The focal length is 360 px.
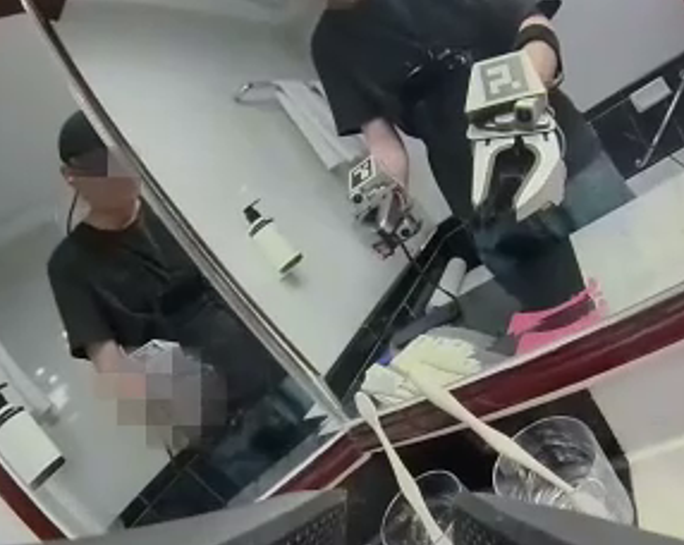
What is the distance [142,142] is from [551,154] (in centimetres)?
78.1

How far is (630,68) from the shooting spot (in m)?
1.537

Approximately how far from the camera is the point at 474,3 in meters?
0.600

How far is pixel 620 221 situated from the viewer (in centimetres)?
59.4

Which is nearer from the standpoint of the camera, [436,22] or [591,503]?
[591,503]

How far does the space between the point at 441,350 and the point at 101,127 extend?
1.798 feet

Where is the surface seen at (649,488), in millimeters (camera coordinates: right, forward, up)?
(229, 183, -163)

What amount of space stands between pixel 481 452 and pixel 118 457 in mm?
1550

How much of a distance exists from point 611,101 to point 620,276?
76.63 inches

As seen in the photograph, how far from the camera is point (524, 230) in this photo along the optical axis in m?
0.775

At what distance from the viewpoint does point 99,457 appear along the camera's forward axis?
122.7 centimetres

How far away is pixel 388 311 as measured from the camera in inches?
41.19

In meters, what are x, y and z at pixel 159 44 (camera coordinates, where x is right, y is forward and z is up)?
(-0.547, 0.944, 0.665)

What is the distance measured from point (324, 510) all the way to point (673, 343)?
0.769 ft

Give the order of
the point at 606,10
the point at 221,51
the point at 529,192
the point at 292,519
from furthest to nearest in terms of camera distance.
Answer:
the point at 606,10 > the point at 221,51 > the point at 529,192 > the point at 292,519

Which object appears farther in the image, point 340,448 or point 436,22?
point 436,22

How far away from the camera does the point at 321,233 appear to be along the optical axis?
3.328 ft

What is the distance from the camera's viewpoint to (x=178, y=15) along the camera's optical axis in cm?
108.1

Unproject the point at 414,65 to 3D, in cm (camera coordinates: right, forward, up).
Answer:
(13.7, 68.4, 42.8)

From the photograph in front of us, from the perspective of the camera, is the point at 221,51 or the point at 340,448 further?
the point at 221,51

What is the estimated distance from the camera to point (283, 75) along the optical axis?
1351mm

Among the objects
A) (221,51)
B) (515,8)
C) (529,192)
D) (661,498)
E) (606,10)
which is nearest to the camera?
(661,498)

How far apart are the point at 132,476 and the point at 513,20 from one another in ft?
6.219
